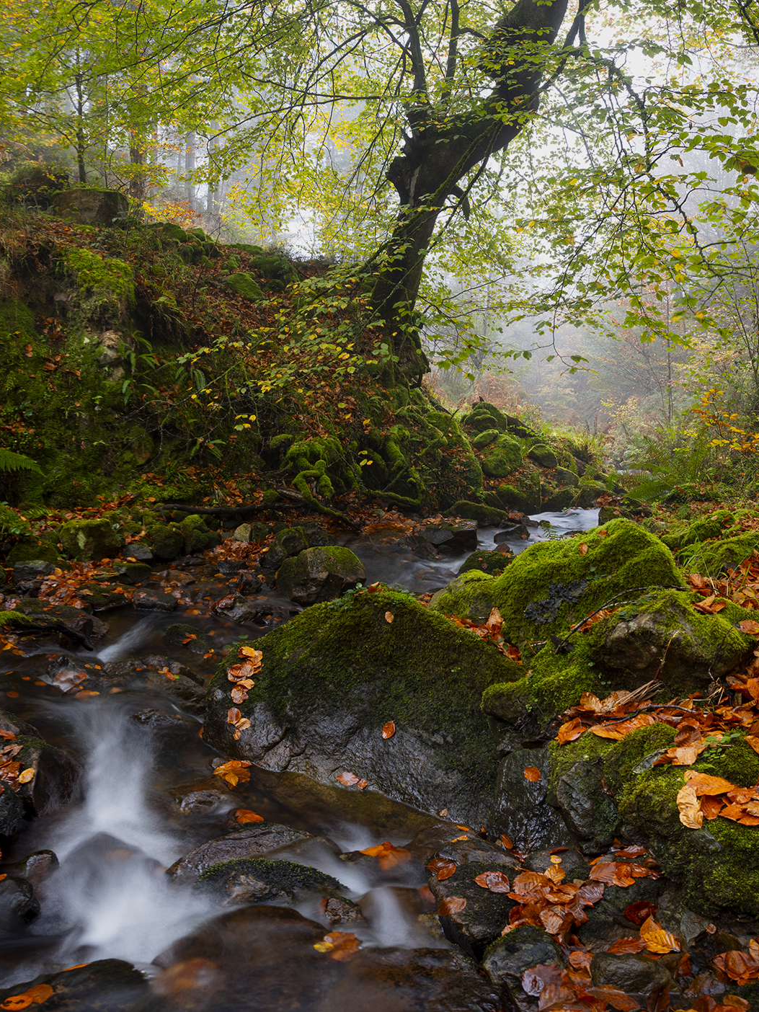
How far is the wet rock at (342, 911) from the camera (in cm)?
281.6
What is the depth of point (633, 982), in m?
2.07
